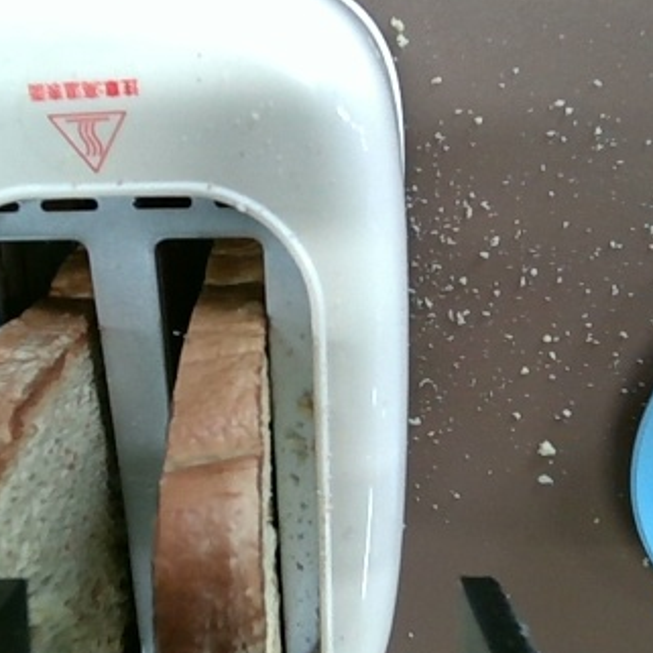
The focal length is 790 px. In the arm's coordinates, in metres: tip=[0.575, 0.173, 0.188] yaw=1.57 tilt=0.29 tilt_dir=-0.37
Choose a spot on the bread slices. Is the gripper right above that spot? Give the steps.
Bread slices: at (102, 499)
Spot straight below the gripper: (244, 599)
Error right in the picture ~ -0.044 m
Error up in the picture ~ -0.004 m
Picture right, in the arm's axes = (cos(yaw), sin(yaw)) = (cos(1.57), sin(1.57)) = (0.001, 1.000)
Picture up, in the arm's axes = (-sin(yaw), cos(yaw)) = (-1.000, 0.001)
Move = error right * picture right + error up * picture up = -0.044 * (0.001, 1.000) + (-0.004) * (-1.000, 0.001) = (0.004, -0.044) m
Goal = tip + move = (0.575, 0.173) + (0.004, -0.044) = (0.579, 0.129) m
Length of the move = sqrt(0.004**2 + (-0.044)**2) = 0.044 m
Lined up (within 0.02 m)? 0.044 >= 0.02, so no
